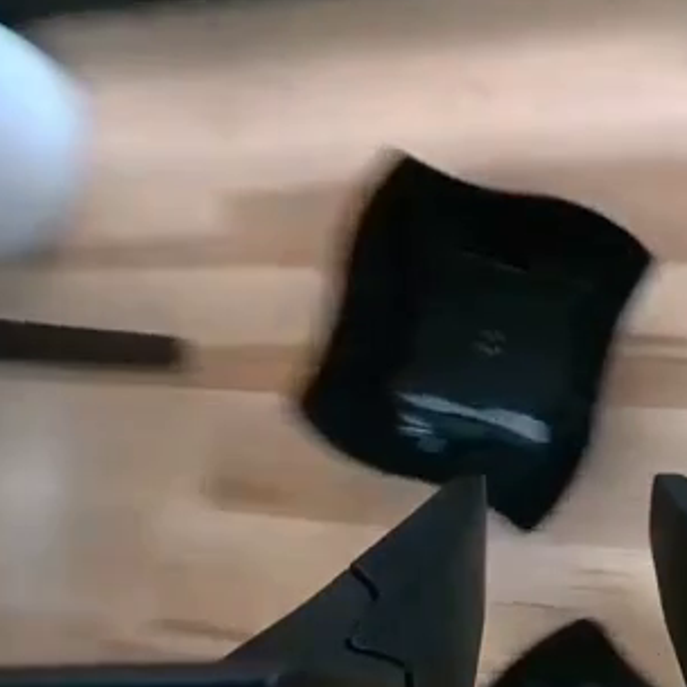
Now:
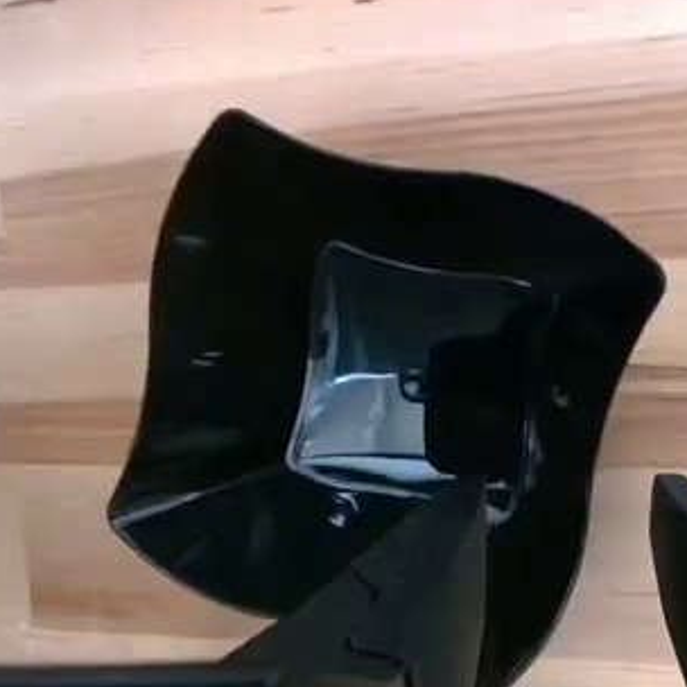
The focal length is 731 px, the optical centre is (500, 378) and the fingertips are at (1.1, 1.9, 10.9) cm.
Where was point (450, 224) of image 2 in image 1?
[527, 231]
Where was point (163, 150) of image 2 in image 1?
[337, 181]
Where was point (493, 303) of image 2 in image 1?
[549, 285]
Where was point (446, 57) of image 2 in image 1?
[532, 127]
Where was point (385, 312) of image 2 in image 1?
[475, 291]
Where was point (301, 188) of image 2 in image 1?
[437, 207]
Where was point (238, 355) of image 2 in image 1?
[378, 313]
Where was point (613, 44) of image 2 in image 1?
[634, 124]
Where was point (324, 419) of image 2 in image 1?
[429, 365]
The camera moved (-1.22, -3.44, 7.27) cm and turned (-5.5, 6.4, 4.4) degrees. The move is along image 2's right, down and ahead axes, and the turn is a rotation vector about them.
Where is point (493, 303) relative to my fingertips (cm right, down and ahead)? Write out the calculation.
In image 1: (549, 285)
Lens distortion: small
Without the rotation = (549, 285) rotated by (5.5, -6.4, -4.4) degrees = (457, 212)
Shift in y = 212 - 303 = -91 px
Pixels from centre = 212 - 378 = -166 px
Depth = (focal length × move down - pixels from centre × move ahead) / shift = (731 × (-3.44) - (-166) × 7.27) / (-91) = (-2514.64 - (-1206.82)) / (-91) = -1307.82 / (-91) = 14.4 cm
Right of the camera = (x - centre x) × depth / focal length = (493 - 500) × 14.4 / 731 = -0.1 cm
Down from the camera = (y - centre y) × depth / focal length = (303 - 378) × 14.4 / 731 = -1.5 cm
Offset = (right, down, depth) - fingertips = (-0.1, -1.5, 14.4) - (1.1, 1.9, 10.9) = (-1.2, -3.4, 3.5) cm
If I closed now, would that point be between the fingertips? no
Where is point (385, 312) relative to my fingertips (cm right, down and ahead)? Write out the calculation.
In image 1: (475, 291)
Lens distortion: small
Without the rotation = (475, 291) rotated by (5.5, -6.4, -4.4) degrees = (382, 223)
Shift in y = 223 - 312 = -89 px
Pixels from centre = 223 - 378 = -155 px
Depth = (focal length × move down - pixels from centre × move ahead) / shift = (731 × (-3.44) - (-155) × 7.27) / (-89) = (-2514.64 - (-1126.85)) / (-89) = -1387.79 / (-89) = 15.6 cm
Right of the camera = (x - centre x) × depth / focal length = (385 - 500) × 15.6 / 731 = -2.5 cm
Down from the camera = (y - centre y) × depth / focal length = (312 - 378) × 15.6 / 731 = -1.4 cm
Offset = (right, down, depth) - fingertips = (-2.5, -1.4, 15.6) - (1.1, 1.9, 10.9) = (-3.6, -3.3, 4.7) cm
If I closed now, would that point be between the fingertips? no
